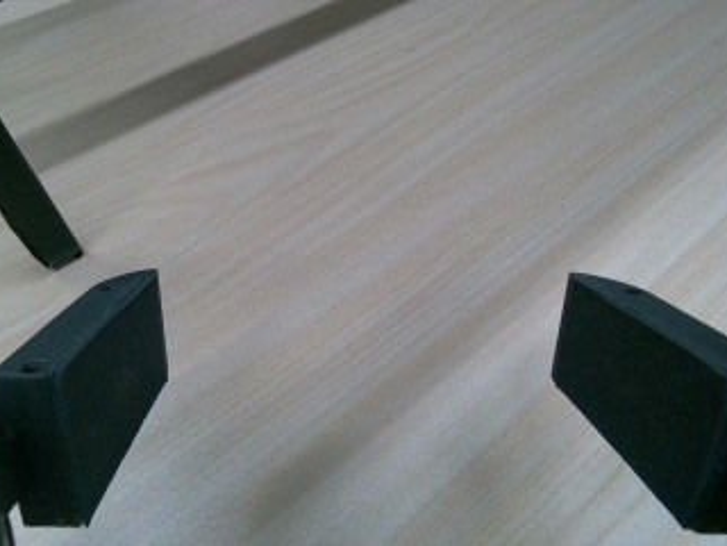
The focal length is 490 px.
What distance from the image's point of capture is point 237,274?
18.8 cm

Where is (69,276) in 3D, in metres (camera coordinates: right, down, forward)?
(-0.119, 0.001, 0.188)

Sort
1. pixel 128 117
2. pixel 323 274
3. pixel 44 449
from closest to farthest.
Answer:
pixel 44 449, pixel 323 274, pixel 128 117

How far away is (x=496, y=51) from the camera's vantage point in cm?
29.1

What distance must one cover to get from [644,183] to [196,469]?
0.205 m

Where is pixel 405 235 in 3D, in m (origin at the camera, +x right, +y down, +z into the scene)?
(0.016, -0.015, 0.199)

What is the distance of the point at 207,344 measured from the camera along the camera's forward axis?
0.167m

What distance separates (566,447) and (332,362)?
7.3 centimetres

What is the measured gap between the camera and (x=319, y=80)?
27.5cm

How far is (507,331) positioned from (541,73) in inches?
6.63

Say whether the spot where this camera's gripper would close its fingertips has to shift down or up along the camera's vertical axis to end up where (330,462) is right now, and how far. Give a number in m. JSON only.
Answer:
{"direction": "down", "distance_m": 0.047}

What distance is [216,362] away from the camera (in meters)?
0.163

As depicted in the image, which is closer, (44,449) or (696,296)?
(44,449)

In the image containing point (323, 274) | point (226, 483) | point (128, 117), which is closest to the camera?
point (226, 483)

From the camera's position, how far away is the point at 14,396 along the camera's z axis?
0.059 m

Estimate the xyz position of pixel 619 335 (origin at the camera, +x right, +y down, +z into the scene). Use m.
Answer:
(0.042, 0.010, 0.086)

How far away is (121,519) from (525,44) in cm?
30.5

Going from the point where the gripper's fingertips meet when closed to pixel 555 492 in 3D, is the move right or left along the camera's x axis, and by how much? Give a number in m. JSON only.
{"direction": "right", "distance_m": 0.053}

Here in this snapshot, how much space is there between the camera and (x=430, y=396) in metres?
0.155

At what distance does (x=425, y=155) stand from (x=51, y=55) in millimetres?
262

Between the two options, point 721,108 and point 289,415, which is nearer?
point 289,415

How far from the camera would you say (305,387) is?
0.157 meters

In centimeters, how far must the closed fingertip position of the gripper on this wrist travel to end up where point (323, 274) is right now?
7.5

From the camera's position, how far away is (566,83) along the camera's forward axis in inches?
10.50

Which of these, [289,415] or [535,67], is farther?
[535,67]

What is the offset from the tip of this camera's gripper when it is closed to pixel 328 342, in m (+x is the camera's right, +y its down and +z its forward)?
(-0.011, 0.016, 0.054)

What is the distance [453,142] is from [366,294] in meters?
0.098
